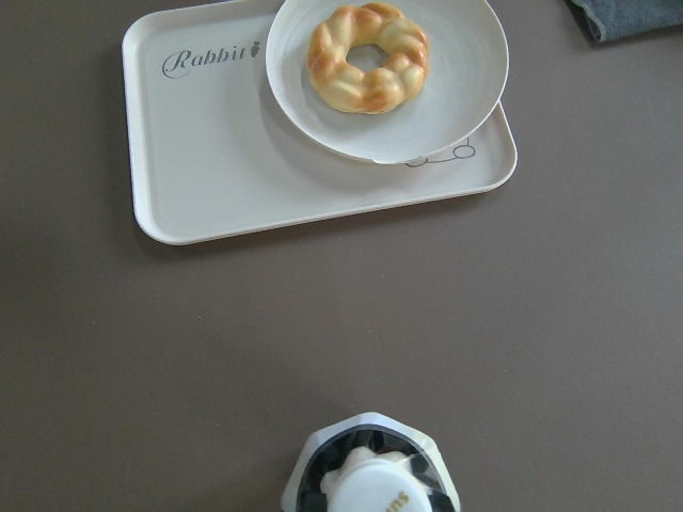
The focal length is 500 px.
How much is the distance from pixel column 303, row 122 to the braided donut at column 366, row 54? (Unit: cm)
8.6

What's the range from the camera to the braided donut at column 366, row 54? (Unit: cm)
43.0

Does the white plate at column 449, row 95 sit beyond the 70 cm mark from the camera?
nope

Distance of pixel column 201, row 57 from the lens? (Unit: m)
0.436

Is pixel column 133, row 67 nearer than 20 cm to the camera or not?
nope

